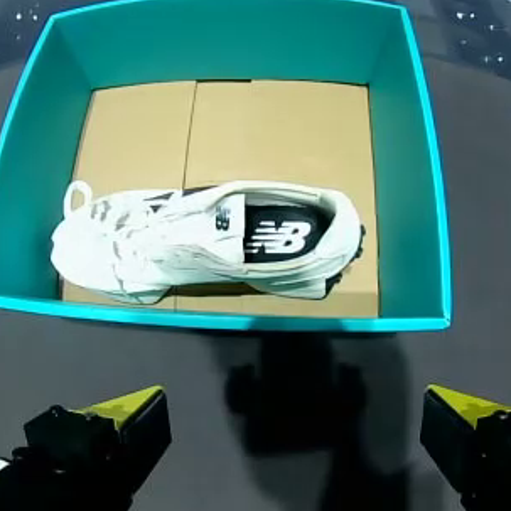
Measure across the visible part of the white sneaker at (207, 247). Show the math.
Physical size ≈ 7.3 cm
Edge pixels: (207, 188), (208, 284)
Size in pixels = √((208 − 207)² + (284 − 188)²) = 96 px
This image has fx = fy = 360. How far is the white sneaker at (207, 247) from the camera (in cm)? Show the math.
Distance = focal length × physical size ÷ size in pixels = 360 × 7.3 ÷ 96 = 27.4 cm
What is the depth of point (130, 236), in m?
0.27
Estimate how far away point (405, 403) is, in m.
0.36
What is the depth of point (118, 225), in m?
0.28
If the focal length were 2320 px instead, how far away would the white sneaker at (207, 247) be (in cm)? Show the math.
Distance = focal length × physical size ÷ size in pixels = 2320 × 7.3 ÷ 96 = 176.4 cm
